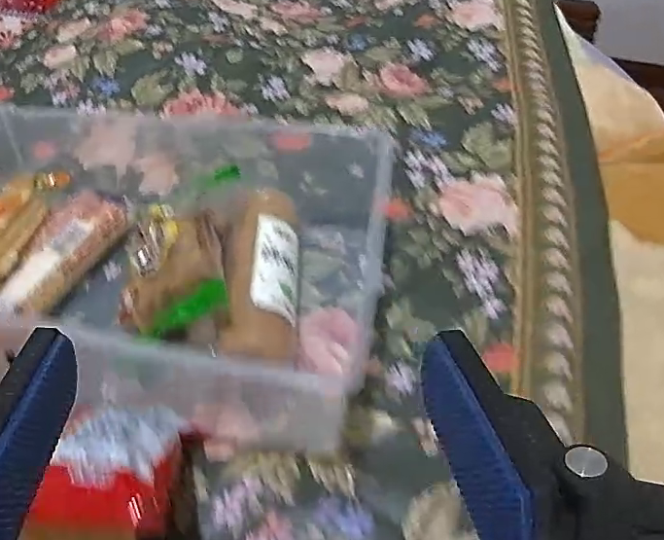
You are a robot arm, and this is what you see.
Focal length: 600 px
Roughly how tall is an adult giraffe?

An adult giraffe is usually about 4.3 to 5.5 metres tall.

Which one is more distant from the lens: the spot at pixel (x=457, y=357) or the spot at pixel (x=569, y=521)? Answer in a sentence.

Seen from the camera, of the spot at pixel (x=457, y=357) and the spot at pixel (x=569, y=521) the further one is the spot at pixel (x=457, y=357).

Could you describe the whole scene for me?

A see-through plastic container holding several packaged items sits on a dark green cloth covered in flowers. A red and whitish package lies in front of it, and the two dark blue and black fingers of a gripper reach in from the bottom of the view.

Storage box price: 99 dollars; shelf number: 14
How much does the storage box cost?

99 dollars

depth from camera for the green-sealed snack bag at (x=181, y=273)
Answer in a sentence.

The z-distance from the camera to the green-sealed snack bag at (x=181, y=273) is 27.9 cm.

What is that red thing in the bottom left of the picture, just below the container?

It looks like a package with a red lower part and a whitish, shiny top.

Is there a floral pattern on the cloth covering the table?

Yes, there is.

